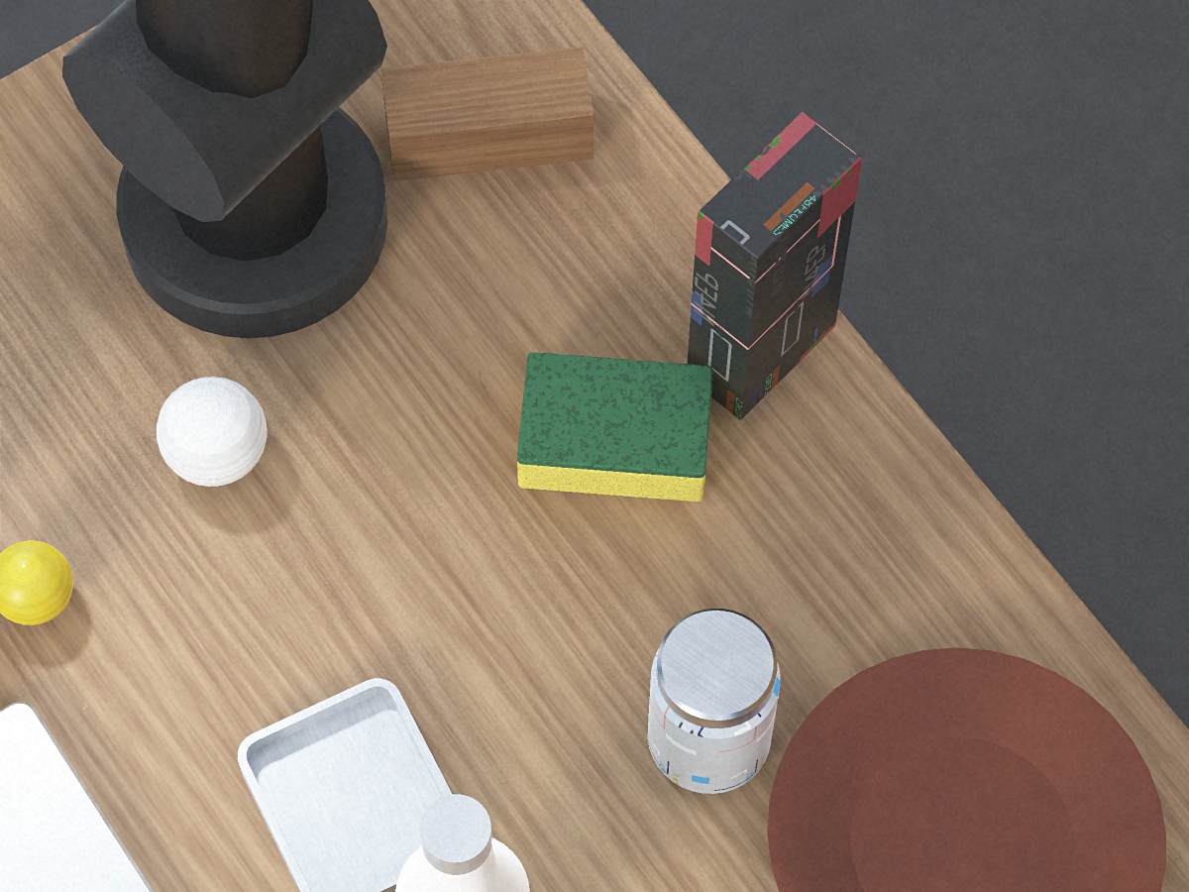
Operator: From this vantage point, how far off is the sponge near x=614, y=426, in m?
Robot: ~1.60 m
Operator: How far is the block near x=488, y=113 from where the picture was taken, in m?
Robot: ~1.67 m
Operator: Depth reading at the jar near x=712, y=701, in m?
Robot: ~1.46 m
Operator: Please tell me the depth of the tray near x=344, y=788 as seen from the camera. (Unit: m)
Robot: ~1.55 m
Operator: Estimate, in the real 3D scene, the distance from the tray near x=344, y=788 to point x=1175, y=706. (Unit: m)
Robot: ~0.95 m
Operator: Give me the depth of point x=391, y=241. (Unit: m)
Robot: ~1.69 m
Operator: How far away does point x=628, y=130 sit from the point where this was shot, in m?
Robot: ~1.72 m
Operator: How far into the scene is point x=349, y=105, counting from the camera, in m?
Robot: ~1.72 m
